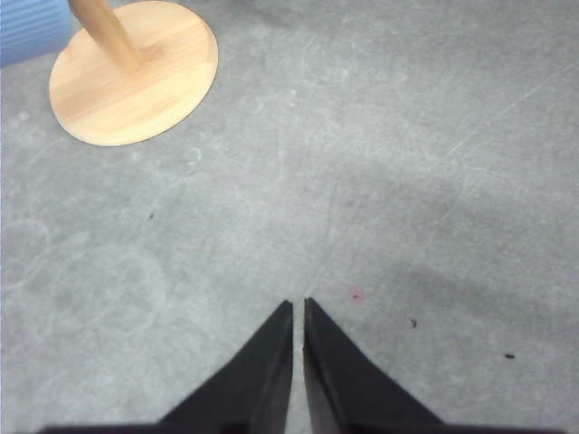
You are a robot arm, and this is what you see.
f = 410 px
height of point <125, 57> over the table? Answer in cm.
2.6

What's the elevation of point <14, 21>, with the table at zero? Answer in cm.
13.3

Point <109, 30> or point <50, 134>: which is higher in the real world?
point <109, 30>

